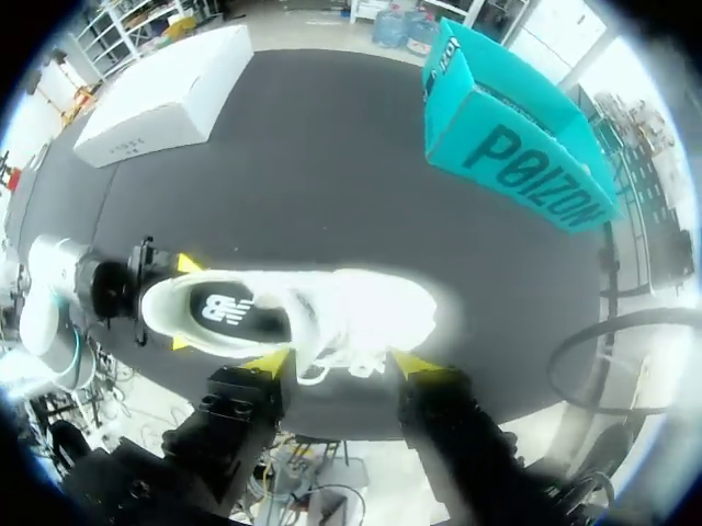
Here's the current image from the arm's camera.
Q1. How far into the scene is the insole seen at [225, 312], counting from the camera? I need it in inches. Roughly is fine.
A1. about 9 inches

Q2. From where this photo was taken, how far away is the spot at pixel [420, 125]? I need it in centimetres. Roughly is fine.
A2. about 32 centimetres

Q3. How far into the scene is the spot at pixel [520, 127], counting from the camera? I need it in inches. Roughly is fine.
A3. about 7 inches

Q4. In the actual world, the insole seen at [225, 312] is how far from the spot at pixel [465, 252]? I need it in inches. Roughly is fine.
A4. about 12 inches

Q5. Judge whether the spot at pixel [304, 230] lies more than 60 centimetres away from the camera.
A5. no

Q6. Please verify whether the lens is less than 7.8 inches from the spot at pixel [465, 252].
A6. no

